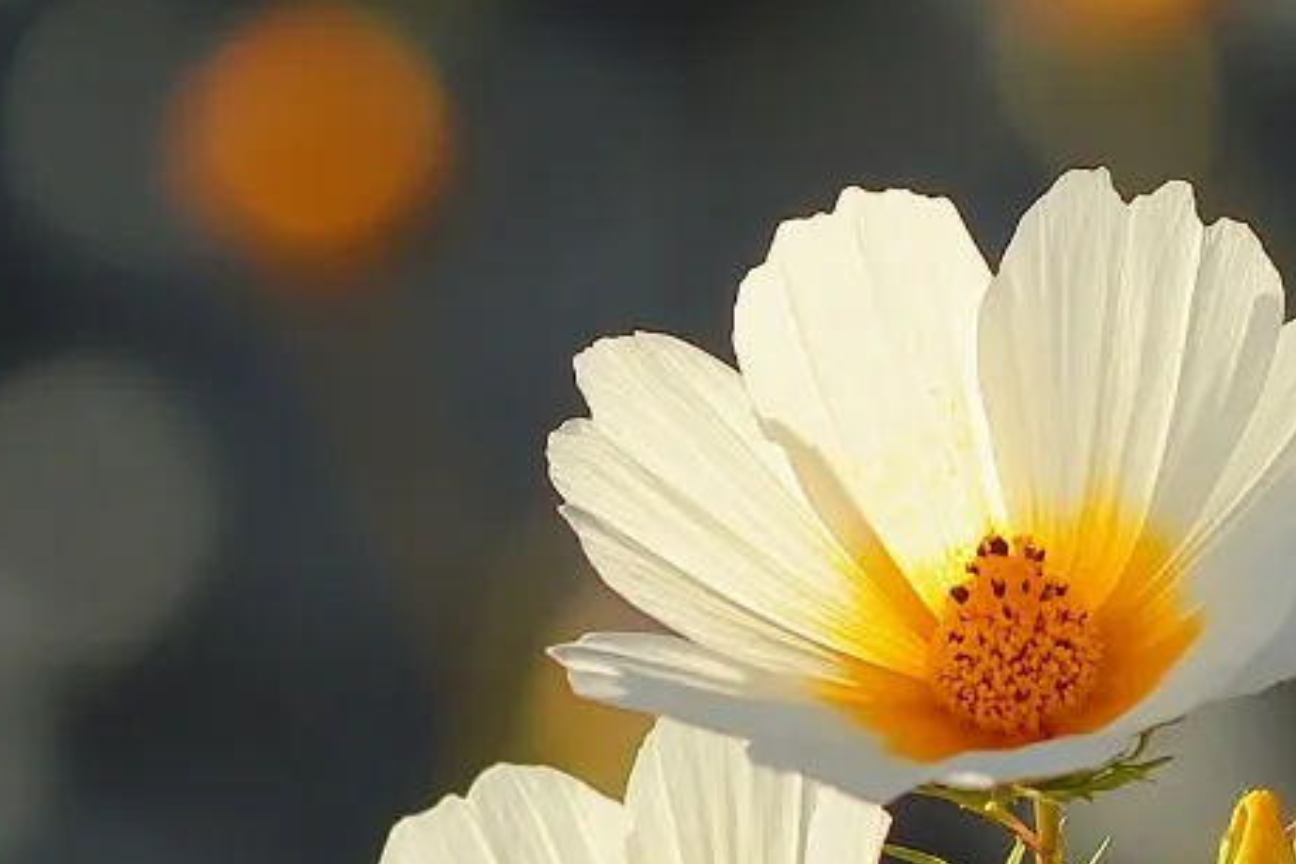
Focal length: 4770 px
Input: What is the distance between the camera and the white cosmos flower at pixel <984, 487> (centimetres)?
Output: 39.1 cm
Input: how far away is the flower's yellow disc florets at pixel <1015, 645> from the camera in this shot
(in centimetres)
Output: 38.0 cm
Input: Check: the flower petal at pixel <1119, 365> nearer than 80 cm to camera? Write 1 for yes and 0 for no.
Output: 1
Input: Camera-to-spot at pixel <1192, 467> range (centimetres)?
Output: 37.5 cm
Input: From the camera, how far is the spot at pixel <1288, 518> (centimetres)?
Output: 35.8 cm
Input: Is the spot at pixel <873, 450> less than 72 cm out from the lens? Write 1 for yes and 0 for no.
Output: 1
